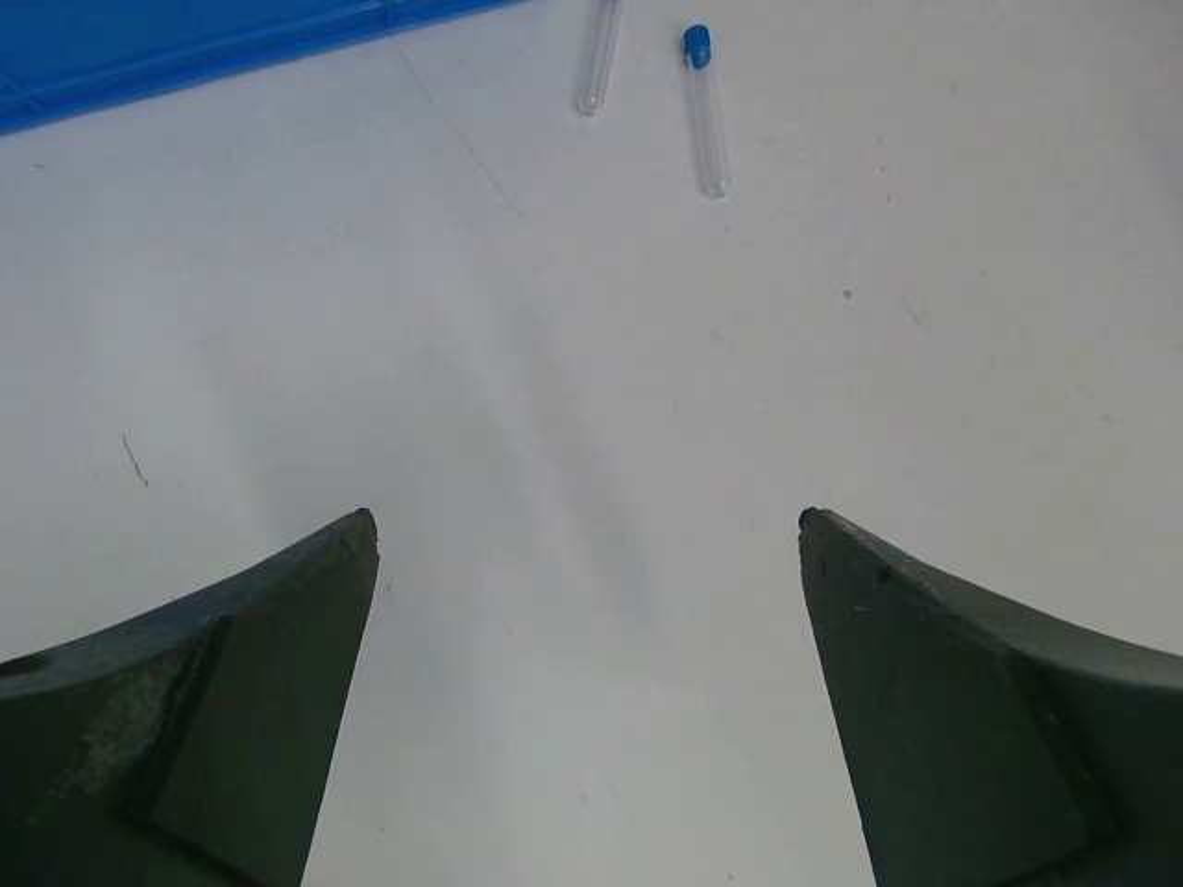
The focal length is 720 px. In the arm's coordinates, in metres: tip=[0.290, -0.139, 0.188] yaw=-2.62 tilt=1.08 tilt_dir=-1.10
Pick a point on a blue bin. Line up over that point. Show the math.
Blue bin: at (76, 56)
Spot straight below the gripper: (564, 565)
Offset right in the image ≈ -0.207 m
Offset up in the image ≈ 0.212 m
Image right, in the arm's axes = (cos(yaw), sin(yaw)) = (cos(-2.62), sin(-2.62)) = (-0.867, -0.498)
Image up, in the arm's axes = (-sin(yaw), cos(yaw)) = (0.498, -0.867)
Move = offset right × image right + offset up × image up = -0.207 × (-0.867, -0.498) + 0.212 × (0.498, -0.867) = (0.285, -0.081) m
New position = tip + move = (0.290, -0.139) + (0.285, -0.081) = (0.575, -0.220) m
Length of the move = √(0.285² + (-0.081)²) = 0.296 m
Lined up already (within 0.02 m)? 0.296 ≥ 0.02, so no
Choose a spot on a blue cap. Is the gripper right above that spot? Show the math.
Blue cap: at (695, 37)
Spot straight below the gripper: (564, 565)
Offset right in the image ≈ 0.066 m
Offset up in the image ≈ 0.258 m
Image right, in the arm's axes = (cos(yaw), sin(yaw)) = (cos(-2.62), sin(-2.62)) = (-0.867, -0.498)
Image up, in the arm's axes = (-sin(yaw), cos(yaw)) = (0.498, -0.867)
Move = offset right × image right + offset up × image up = 0.066 × (-0.867, -0.498) + 0.258 × (0.498, -0.867) = (0.071, -0.257) m
New position = tip + move = (0.290, -0.139) + (0.071, -0.257) = (0.361, -0.396) m
Length of the move = √(0.071² + (-0.257)²) = 0.267 m
Lined up (within 0.02 m)? 0.267 ≥ 0.02, so no
